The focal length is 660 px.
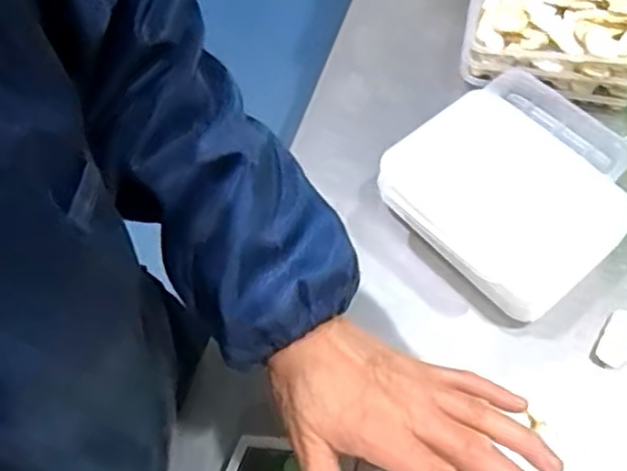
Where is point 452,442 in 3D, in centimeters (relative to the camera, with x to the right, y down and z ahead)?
(7.0, 10.4, 32.8)

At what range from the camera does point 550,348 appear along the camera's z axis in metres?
0.523

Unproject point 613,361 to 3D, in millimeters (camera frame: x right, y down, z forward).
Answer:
(238, 100, 506)

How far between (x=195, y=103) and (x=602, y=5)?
1.482 ft

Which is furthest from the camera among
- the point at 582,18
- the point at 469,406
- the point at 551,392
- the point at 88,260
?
the point at 582,18

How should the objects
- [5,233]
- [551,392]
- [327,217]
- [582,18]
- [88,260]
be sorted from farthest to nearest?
[582,18]
[551,392]
[327,217]
[88,260]
[5,233]

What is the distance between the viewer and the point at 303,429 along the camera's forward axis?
349 millimetres

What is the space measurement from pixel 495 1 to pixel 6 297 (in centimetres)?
58.8

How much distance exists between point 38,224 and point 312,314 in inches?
6.97

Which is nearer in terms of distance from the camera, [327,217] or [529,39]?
[327,217]

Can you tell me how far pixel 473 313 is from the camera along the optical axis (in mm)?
547

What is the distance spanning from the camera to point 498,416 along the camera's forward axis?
1.105 feet

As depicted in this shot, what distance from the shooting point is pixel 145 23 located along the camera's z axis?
35.1 centimetres

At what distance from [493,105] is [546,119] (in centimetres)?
4.9

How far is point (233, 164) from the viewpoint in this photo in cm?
36.0

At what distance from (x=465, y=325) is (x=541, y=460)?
0.718ft

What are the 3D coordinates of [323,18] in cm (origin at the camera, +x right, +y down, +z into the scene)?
(3.2, -66.5, 204.1)

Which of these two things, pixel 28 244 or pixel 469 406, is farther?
pixel 469 406

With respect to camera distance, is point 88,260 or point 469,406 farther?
point 469,406

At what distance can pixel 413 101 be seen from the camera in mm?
656

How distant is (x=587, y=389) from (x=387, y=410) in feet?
0.779

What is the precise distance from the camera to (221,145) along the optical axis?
35.8 cm

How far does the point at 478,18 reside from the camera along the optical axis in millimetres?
658
